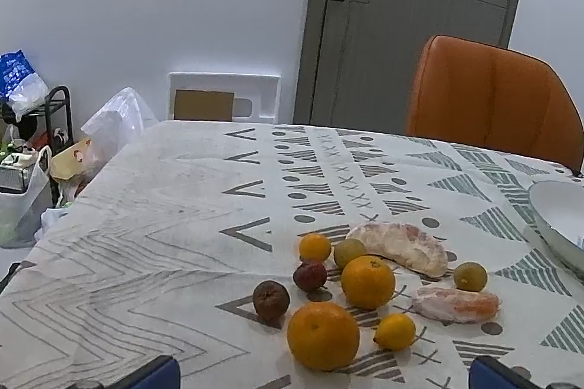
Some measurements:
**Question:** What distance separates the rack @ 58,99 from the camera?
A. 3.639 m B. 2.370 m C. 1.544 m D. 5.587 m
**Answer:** C

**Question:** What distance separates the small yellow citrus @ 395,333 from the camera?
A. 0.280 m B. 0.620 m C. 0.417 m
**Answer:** A

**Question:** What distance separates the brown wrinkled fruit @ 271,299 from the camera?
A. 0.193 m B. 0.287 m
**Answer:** B

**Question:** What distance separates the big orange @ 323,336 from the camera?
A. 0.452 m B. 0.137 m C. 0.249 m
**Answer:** C

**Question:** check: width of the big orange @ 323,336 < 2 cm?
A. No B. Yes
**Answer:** A

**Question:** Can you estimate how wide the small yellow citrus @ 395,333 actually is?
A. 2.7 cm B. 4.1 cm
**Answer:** A

